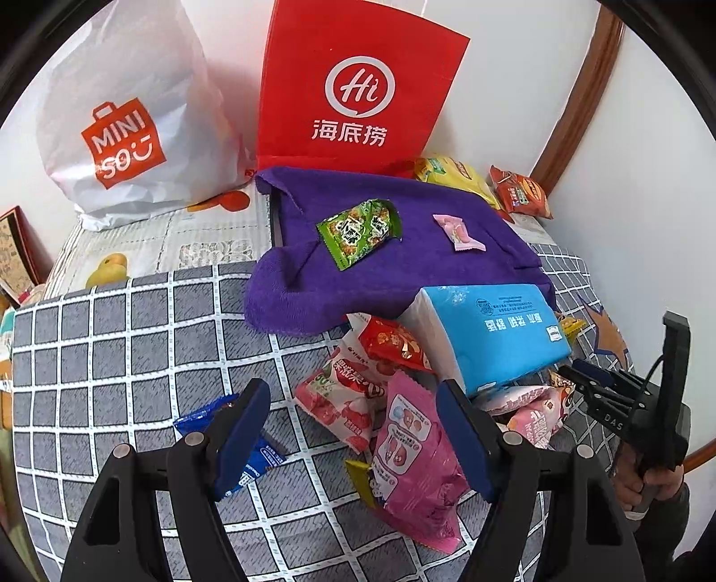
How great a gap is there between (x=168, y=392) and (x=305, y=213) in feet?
0.79

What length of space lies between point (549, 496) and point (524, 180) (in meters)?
0.64

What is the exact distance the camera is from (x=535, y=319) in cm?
21.2

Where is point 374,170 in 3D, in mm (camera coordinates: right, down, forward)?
(30, -196, 348)

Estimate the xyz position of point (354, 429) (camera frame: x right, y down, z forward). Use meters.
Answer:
(0.001, 0.077, 0.168)

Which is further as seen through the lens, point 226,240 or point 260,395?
point 226,240

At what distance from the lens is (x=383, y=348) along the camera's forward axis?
0.17 metres

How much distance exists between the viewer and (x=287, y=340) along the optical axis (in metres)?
0.21

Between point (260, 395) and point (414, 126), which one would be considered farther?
point (414, 126)

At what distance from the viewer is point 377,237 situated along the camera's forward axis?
10.70 inches

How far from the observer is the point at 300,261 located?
0.26 meters

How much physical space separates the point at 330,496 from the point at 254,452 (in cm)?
5.8

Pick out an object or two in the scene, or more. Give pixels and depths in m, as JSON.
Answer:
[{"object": "small blue wrapper", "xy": [268, 456], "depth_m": 0.151}, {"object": "strawberry packet", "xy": [343, 390], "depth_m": 0.176}, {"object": "pink packet", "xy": [411, 451], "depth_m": 0.130}, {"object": "green packet", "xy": [358, 231], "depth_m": 0.265}, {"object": "pink candy", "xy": [458, 231], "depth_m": 0.319}, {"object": "red paper bag", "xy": [353, 95], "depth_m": 0.252}]

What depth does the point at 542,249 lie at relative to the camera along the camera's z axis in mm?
416

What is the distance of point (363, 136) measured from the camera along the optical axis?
0.993 feet

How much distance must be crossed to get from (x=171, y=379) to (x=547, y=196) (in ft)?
2.90

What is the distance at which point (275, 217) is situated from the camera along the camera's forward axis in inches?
10.33

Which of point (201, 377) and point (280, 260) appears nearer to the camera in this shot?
point (201, 377)
